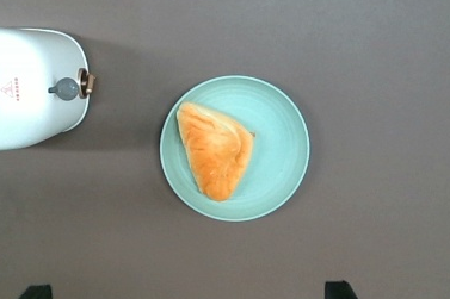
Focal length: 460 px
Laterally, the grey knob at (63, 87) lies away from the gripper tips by 15.9 cm left.
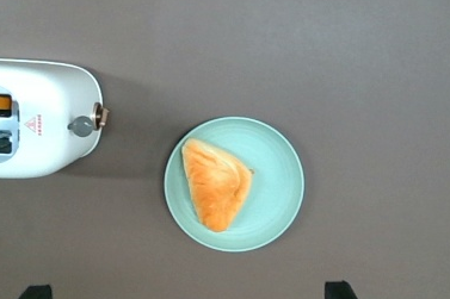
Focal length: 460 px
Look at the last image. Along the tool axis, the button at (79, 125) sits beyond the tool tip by 37.6 cm.
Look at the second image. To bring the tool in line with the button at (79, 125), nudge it left.
